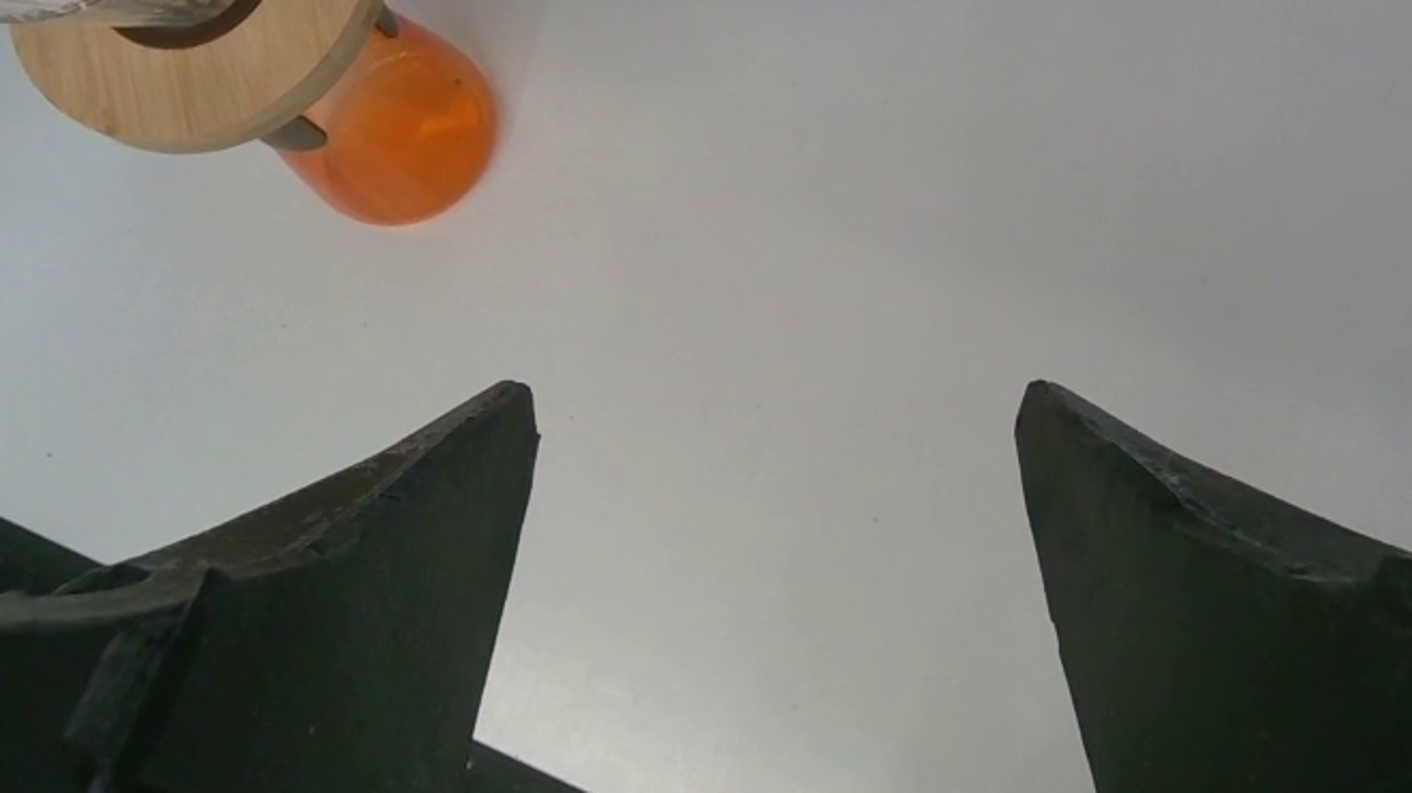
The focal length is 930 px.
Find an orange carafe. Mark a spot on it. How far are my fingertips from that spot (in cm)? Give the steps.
Where the fingertips would meet: pixel (776, 398), depth ≈ 14.9 cm
Orange carafe: pixel (403, 116), depth ≈ 37.0 cm
Ahead = object depth - fingertip depth = 37.0 - 14.9 = 22.1 cm
Right of the fingertips ≈ -15.3 cm
Down from the fingertips ≈ -8.8 cm
Distance = √(ahead² + right² + down²) = √(22.1² + (-15.3)² + (-8.8)²) = 28.3 cm
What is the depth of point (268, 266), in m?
0.42
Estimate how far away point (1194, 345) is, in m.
0.38
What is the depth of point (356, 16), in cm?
28.1
